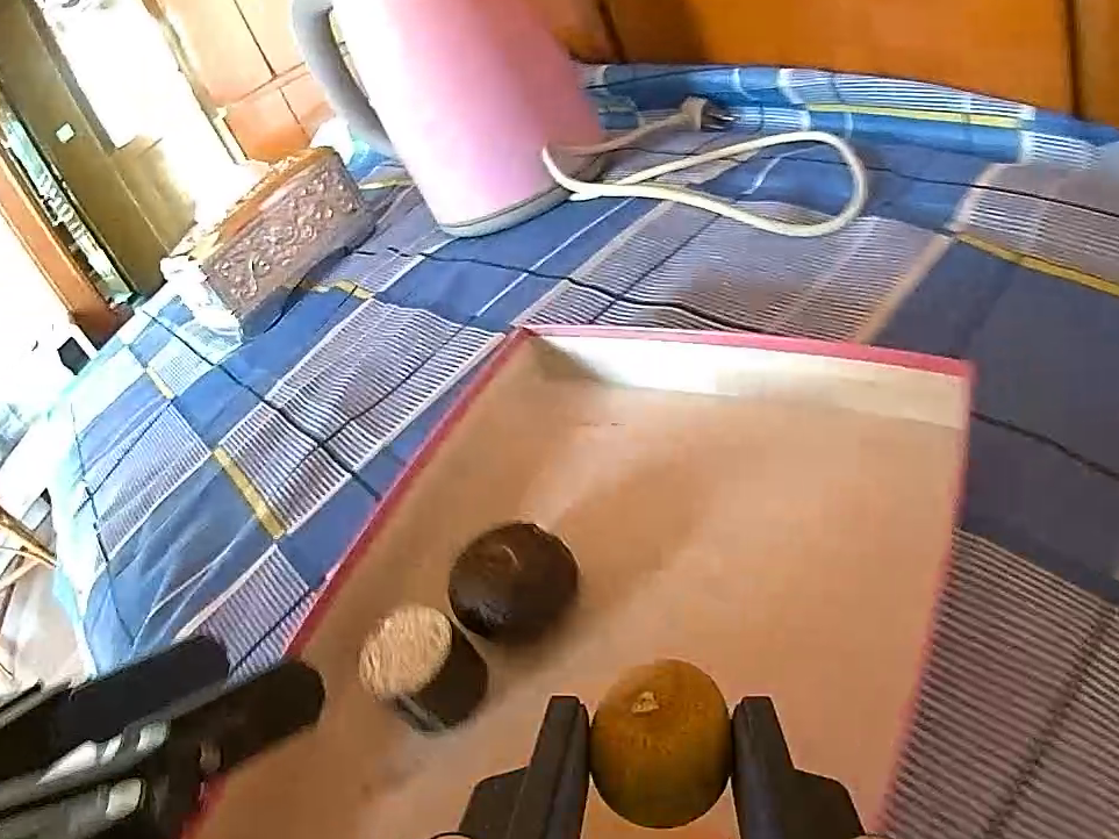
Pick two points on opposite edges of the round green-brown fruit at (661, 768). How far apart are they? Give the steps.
Real size ≈ 2.9 cm
Edge pixels: (661, 659), (661, 829)
Apparent size = 829 − 659 = 170 px
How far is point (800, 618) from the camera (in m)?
0.209
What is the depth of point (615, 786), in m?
0.110
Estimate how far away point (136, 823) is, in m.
0.086
